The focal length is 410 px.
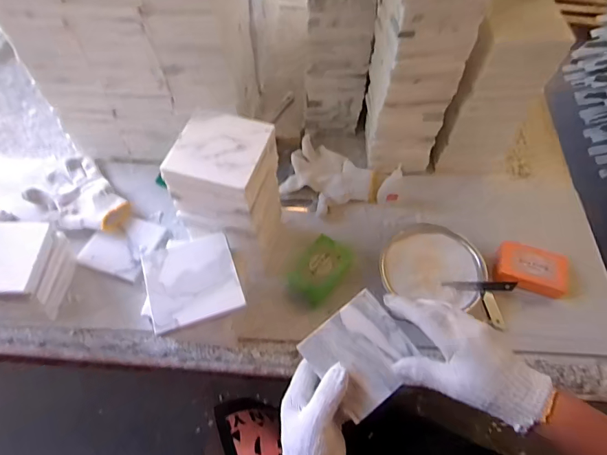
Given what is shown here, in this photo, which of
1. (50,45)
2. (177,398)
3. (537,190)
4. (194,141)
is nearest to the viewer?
(194,141)

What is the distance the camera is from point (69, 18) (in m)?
0.55

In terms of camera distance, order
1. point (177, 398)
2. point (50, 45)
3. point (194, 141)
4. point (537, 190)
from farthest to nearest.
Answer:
point (177, 398)
point (537, 190)
point (50, 45)
point (194, 141)

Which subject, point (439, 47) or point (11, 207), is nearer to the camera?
point (439, 47)

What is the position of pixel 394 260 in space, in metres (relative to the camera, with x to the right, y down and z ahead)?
(0.135, 0.048, 0.612)

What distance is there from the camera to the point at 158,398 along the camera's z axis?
1307 millimetres

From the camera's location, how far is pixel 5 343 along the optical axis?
59.7 centimetres

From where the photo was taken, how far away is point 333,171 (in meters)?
0.72

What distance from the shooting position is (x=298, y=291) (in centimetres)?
60.6

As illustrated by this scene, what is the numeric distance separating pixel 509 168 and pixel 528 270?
0.25 metres

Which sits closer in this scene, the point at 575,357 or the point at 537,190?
the point at 575,357

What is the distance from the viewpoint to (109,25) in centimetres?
55.2

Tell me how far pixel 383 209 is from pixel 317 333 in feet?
1.01

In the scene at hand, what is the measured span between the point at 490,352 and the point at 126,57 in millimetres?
596

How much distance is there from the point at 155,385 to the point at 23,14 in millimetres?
1103

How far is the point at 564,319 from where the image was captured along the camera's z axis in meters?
0.61

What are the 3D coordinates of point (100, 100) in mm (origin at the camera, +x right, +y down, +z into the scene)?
(-319, -201, 659)

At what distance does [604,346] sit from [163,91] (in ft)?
2.43

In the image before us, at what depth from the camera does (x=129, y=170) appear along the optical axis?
763 millimetres

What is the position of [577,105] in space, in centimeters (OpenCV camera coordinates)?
(127.8, -57.0, 191.9)

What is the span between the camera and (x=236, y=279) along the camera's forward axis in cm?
47.6

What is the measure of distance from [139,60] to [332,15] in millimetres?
288

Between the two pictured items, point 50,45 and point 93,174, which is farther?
point 93,174
